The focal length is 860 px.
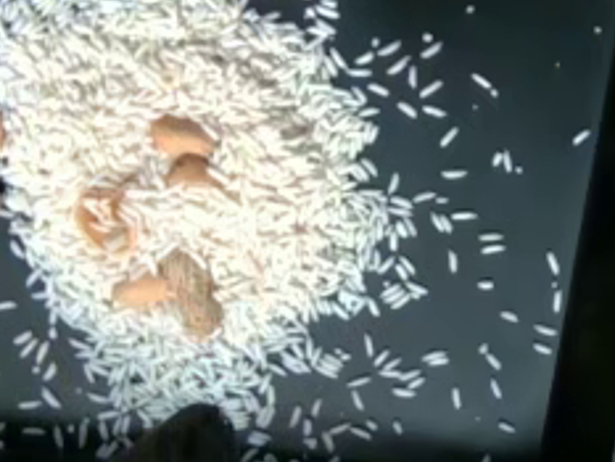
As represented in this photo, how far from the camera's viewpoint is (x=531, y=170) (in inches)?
9.40

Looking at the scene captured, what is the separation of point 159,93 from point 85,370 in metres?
0.084

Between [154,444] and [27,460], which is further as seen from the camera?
[27,460]

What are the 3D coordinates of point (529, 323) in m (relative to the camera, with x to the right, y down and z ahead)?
(0.065, 0.028, 0.250)

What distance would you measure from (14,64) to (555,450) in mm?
187

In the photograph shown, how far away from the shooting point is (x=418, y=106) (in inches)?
9.34

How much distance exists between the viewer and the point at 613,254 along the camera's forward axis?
0.231 metres

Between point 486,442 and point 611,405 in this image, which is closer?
point 611,405

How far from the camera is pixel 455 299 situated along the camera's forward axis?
250 mm

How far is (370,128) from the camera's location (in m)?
0.240

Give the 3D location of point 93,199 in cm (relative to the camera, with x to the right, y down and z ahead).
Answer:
(-5.6, -0.9, 24.7)

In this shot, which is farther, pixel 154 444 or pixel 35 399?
pixel 35 399

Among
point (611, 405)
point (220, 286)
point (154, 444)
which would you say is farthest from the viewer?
point (220, 286)

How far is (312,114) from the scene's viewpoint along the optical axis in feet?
0.786

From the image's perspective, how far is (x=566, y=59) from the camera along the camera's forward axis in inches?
9.07

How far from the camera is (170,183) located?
24.1 centimetres

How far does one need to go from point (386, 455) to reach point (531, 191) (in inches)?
3.55

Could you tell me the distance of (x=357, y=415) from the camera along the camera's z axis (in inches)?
10.28

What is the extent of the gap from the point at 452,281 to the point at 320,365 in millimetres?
46

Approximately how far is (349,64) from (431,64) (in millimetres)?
23

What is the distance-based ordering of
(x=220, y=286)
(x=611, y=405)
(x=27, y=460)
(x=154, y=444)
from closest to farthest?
1. (x=154, y=444)
2. (x=611, y=405)
3. (x=220, y=286)
4. (x=27, y=460)

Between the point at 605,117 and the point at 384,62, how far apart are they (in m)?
0.065

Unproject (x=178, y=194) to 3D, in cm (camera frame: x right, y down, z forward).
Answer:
(-3.3, -1.0, 24.1)
